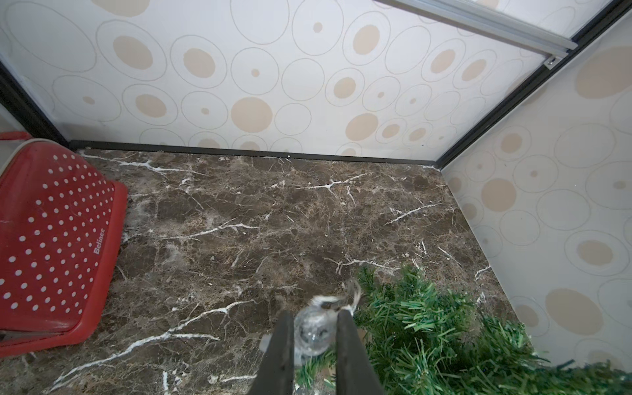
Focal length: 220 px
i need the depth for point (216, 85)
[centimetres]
Roughly 49.6cm.

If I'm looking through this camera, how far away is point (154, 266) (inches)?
Roughly 17.2in.

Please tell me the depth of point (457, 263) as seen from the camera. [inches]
Roughly 26.2in.

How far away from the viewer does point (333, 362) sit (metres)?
Roughly 0.066m.

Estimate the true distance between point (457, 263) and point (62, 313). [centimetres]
Roughly 86.6cm.

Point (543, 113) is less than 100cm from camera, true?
Yes.

